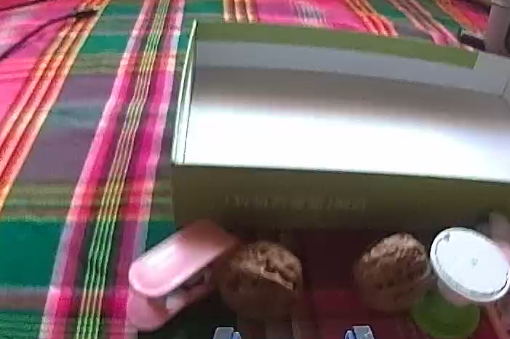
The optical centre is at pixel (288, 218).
(1) Estimate the offset from the camera to the pink clip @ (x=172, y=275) in cm, expressed along x right, y up, z backward.
Solution: (-4.0, -1.7, -14.6)
